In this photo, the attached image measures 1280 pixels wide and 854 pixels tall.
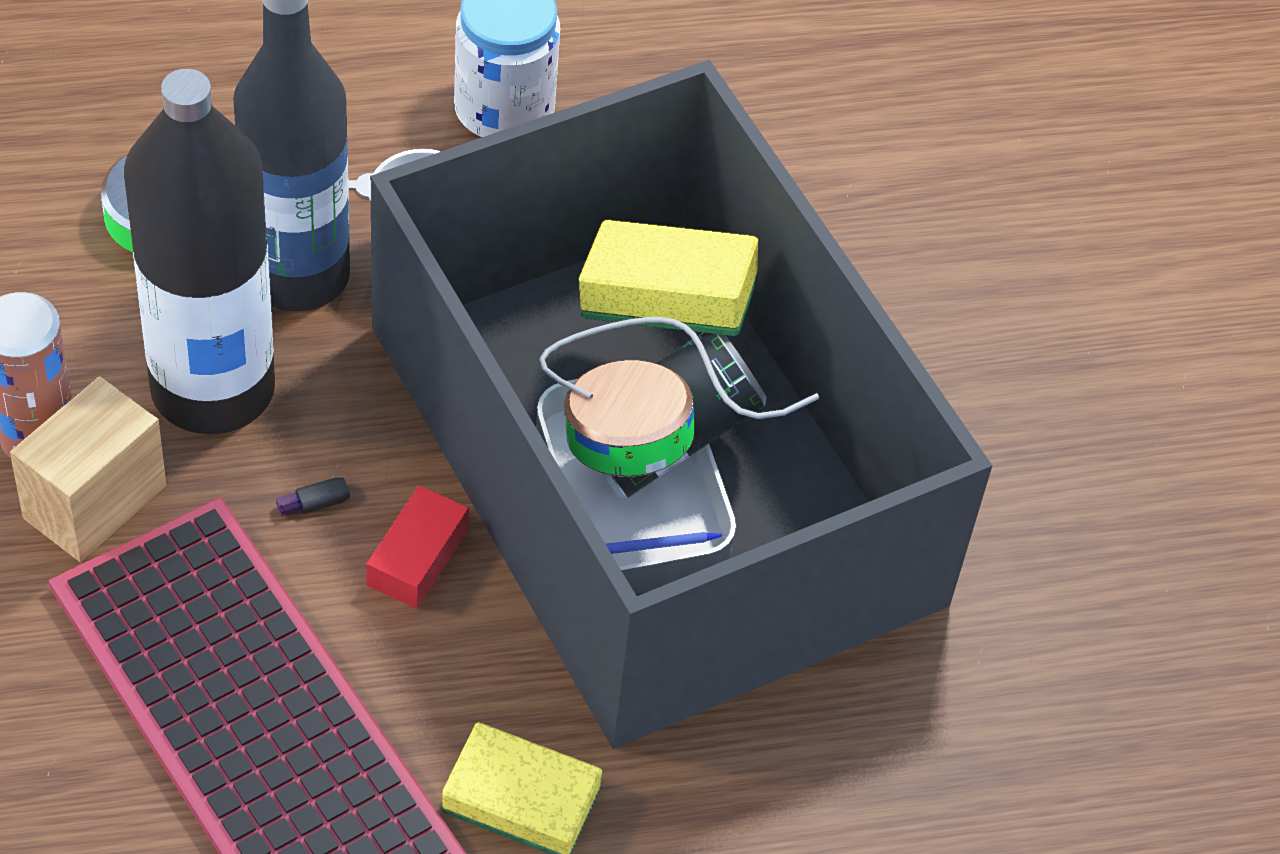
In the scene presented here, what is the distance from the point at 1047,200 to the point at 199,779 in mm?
794

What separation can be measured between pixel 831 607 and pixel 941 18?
615 mm

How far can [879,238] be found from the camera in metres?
2.119

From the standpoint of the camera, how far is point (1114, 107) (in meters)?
2.212

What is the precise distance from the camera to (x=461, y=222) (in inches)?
77.67

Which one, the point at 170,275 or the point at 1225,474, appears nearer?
the point at 170,275

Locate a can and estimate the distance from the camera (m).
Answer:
[29,366], 1.852 m

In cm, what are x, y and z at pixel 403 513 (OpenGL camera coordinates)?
(-16.0, -5.9, -191.3)

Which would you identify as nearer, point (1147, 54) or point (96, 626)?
point (96, 626)

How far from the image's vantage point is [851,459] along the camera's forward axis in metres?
1.977

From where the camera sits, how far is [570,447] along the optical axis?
1.868m

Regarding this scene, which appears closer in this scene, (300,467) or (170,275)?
(170,275)

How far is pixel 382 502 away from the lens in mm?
1951

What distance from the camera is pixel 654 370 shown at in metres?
1.880

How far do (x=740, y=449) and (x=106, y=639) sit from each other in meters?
0.460

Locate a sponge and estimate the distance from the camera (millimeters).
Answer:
[521, 790], 1799 millimeters

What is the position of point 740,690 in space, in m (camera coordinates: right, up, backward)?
(0.067, -0.175, -1.877)

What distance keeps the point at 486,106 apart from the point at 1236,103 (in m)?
0.595

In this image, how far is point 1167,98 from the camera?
7.289 ft
